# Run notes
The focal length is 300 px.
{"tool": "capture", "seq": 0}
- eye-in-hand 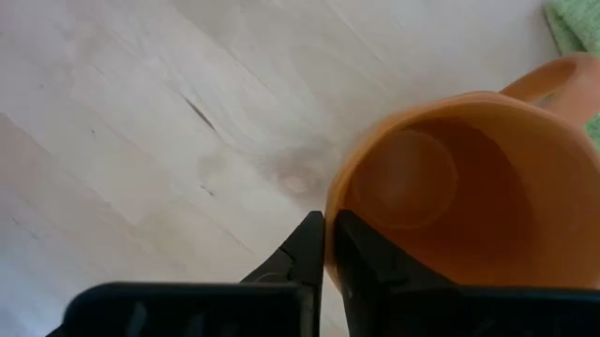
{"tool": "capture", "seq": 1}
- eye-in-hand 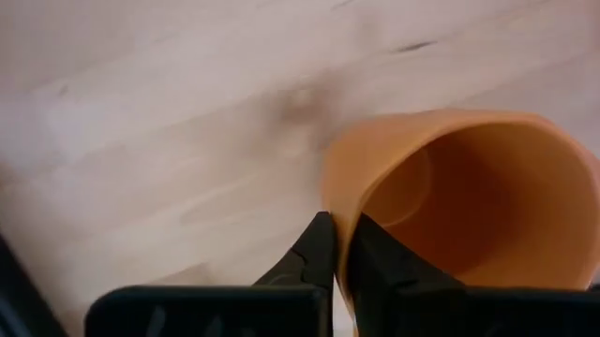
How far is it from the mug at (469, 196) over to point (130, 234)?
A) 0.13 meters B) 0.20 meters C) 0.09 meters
B)
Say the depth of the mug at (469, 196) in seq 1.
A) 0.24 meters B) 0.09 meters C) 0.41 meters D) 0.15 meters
D)
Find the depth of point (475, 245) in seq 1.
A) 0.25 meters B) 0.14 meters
B)
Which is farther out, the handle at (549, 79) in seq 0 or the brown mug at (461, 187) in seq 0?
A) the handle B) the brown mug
B)
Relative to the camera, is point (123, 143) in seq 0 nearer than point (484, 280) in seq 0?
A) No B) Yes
A)
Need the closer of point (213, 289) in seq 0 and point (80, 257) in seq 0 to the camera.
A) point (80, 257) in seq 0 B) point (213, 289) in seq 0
B)
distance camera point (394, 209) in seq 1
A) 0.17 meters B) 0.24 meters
A)
